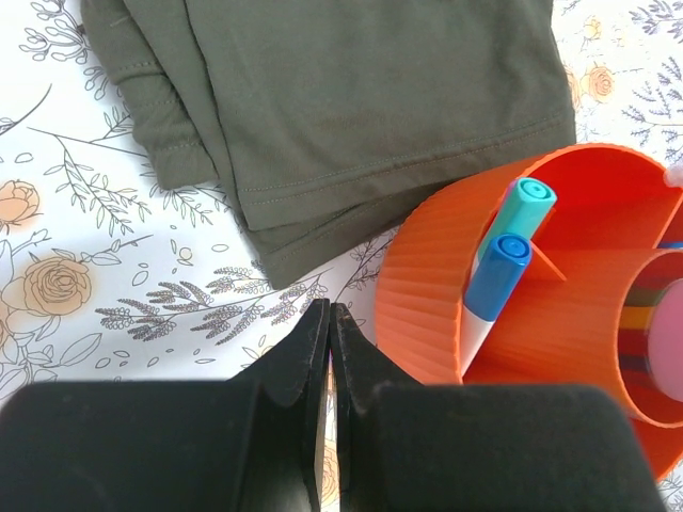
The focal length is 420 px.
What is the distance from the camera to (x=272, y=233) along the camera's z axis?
0.208 metres

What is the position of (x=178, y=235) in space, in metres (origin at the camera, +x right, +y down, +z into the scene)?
(-0.074, -0.012, 0.202)

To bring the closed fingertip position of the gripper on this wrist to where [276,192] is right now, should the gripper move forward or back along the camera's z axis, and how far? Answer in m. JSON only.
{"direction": "forward", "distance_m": 0.048}

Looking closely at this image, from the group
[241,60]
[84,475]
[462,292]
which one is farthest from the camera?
[241,60]

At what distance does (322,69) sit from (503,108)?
3.95 inches

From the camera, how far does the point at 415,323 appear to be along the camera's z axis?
0.562 feet

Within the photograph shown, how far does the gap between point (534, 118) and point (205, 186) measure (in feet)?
0.584

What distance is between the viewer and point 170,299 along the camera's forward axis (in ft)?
0.658

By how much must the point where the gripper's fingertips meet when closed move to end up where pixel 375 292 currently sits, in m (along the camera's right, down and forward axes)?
(0.023, -0.001, 0.064)

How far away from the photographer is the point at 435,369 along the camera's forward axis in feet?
0.521

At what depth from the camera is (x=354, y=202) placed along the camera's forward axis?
21.5 centimetres

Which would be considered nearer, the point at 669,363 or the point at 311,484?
the point at 311,484

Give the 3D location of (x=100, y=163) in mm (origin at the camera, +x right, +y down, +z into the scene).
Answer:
(-106, -44, 190)

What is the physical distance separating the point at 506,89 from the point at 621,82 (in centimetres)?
14.8

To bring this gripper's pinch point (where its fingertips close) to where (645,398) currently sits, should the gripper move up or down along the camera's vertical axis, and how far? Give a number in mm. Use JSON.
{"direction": "down", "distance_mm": 31}

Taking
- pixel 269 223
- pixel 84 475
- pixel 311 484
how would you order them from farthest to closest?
pixel 269 223
pixel 311 484
pixel 84 475

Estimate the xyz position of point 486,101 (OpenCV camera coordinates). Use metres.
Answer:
(0.081, -0.084, 0.221)

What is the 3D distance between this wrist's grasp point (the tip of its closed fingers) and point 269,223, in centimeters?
6.8

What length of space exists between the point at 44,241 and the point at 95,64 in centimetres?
8.4

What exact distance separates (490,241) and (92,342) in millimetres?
175

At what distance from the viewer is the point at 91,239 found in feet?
0.620

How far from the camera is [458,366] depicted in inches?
5.79

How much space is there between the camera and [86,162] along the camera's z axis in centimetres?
18.8

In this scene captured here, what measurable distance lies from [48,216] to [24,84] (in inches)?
2.26

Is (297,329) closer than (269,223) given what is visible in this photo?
Yes

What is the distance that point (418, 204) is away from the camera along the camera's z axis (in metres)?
0.232
